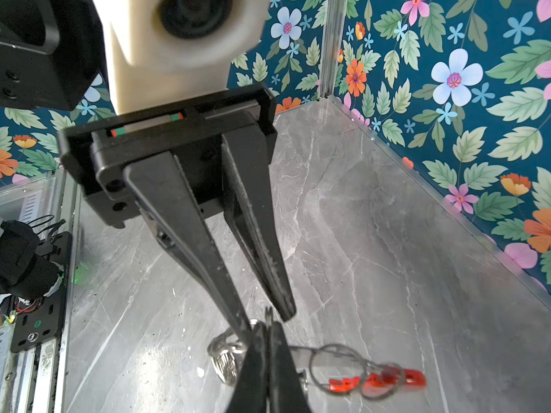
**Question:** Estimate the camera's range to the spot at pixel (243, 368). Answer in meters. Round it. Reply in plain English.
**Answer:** The camera is separated from the spot at pixel (243, 368) by 0.07 meters.

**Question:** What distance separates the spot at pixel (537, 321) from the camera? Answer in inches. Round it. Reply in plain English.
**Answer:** The range from the camera to the spot at pixel (537, 321) is 15 inches.

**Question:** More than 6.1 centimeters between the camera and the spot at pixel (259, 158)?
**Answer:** Yes.

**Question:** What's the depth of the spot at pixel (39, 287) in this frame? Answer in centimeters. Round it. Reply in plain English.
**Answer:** Relative to the camera, the spot at pixel (39, 287) sits at a depth of 40 centimeters.

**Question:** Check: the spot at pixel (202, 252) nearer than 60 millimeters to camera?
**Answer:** No.

